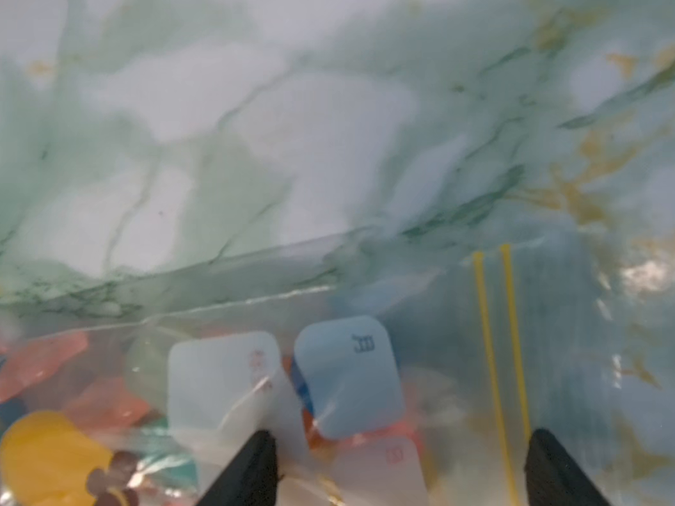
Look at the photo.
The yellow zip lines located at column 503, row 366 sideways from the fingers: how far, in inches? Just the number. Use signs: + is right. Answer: 1.0
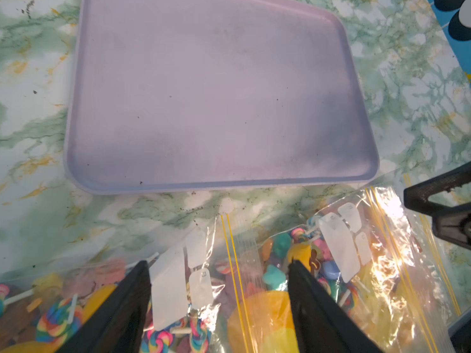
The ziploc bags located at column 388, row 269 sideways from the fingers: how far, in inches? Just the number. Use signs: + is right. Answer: 7.1
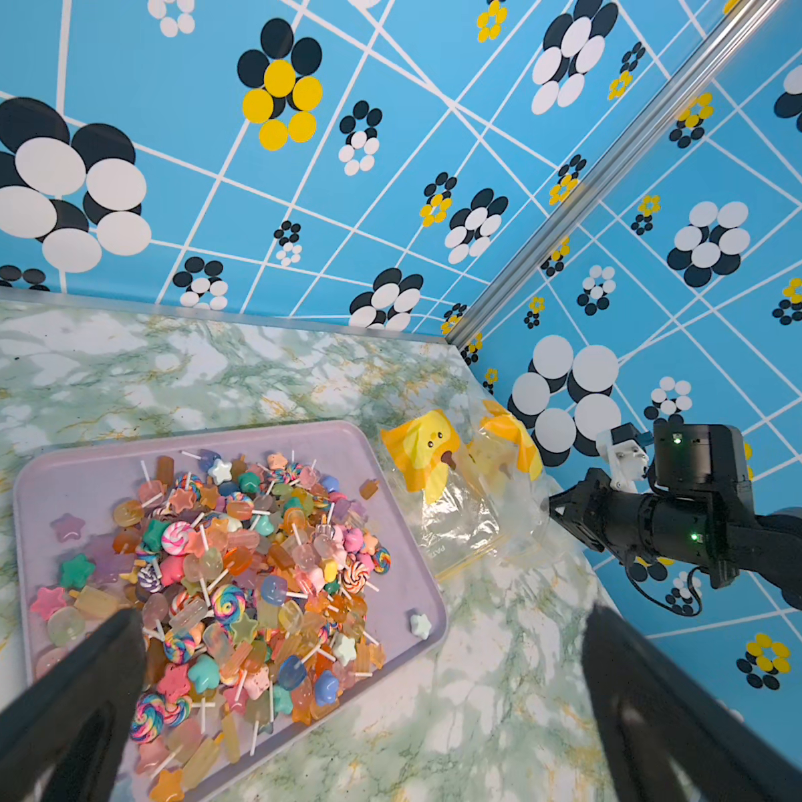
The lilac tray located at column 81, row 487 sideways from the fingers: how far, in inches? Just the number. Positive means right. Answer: -9.5
